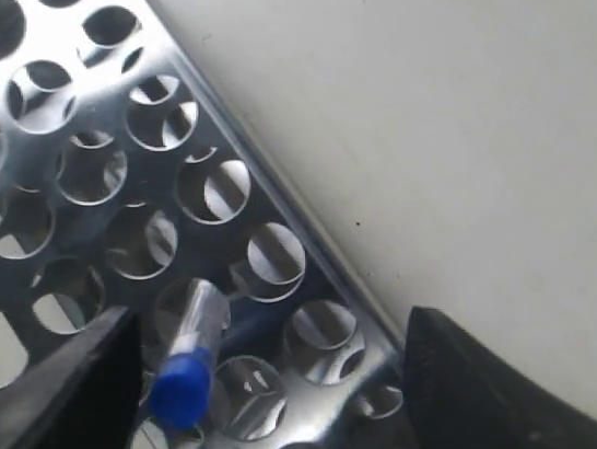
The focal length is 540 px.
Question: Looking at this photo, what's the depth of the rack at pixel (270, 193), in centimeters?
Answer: ~14.8 cm

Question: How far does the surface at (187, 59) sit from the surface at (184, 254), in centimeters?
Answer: ~5.6 cm

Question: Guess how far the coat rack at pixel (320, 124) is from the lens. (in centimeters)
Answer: I don't see the coat rack anywhere in the frame.

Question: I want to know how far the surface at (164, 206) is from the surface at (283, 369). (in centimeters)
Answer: ~5.6 cm

